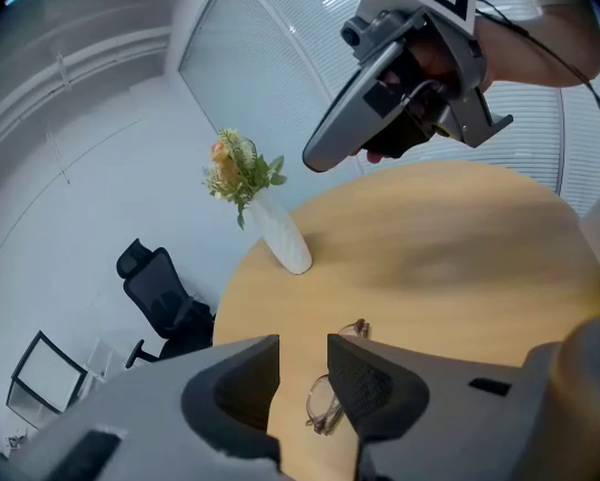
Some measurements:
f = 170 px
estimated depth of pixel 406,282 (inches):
9.1
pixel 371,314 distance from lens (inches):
8.6
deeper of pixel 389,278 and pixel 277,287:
pixel 277,287
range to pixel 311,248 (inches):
17.9
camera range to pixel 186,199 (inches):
54.6
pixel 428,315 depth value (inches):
6.8
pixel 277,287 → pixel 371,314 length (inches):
8.9
